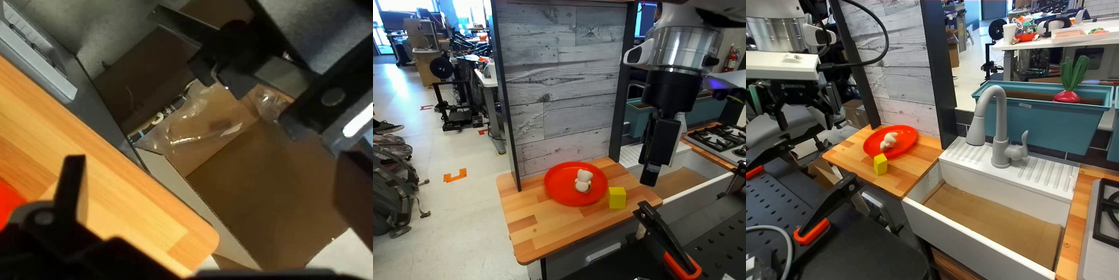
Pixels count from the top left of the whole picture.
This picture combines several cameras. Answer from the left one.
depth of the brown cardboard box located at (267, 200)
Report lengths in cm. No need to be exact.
About 91 cm from the camera.
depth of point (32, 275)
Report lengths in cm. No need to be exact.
About 11 cm from the camera.
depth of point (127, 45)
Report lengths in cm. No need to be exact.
About 94 cm from the camera.
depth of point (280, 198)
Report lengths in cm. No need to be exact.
About 89 cm from the camera.
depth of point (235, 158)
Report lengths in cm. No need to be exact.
About 104 cm from the camera.
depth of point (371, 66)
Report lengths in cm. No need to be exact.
About 18 cm from the camera.
